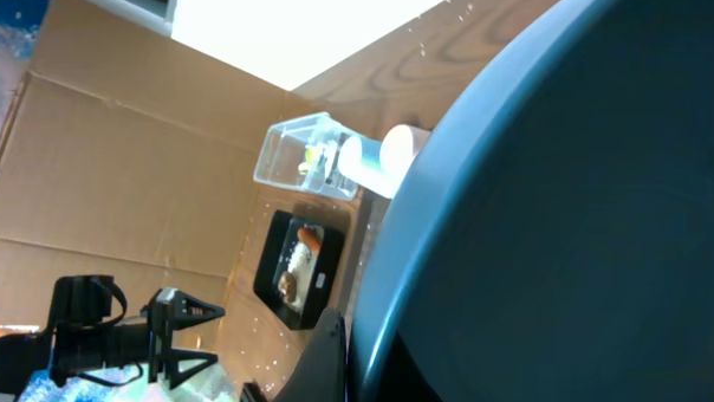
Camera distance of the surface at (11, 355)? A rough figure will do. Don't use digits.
Forty-six centimetres.
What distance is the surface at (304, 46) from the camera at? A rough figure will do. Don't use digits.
Eighty-eight centimetres.
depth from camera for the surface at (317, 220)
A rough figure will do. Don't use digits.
Seventy-five centimetres.
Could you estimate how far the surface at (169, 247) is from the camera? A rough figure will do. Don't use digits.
One hundred four centimetres.
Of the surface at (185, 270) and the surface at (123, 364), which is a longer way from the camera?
The surface at (185, 270).
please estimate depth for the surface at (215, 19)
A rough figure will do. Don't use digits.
Eighty-six centimetres.
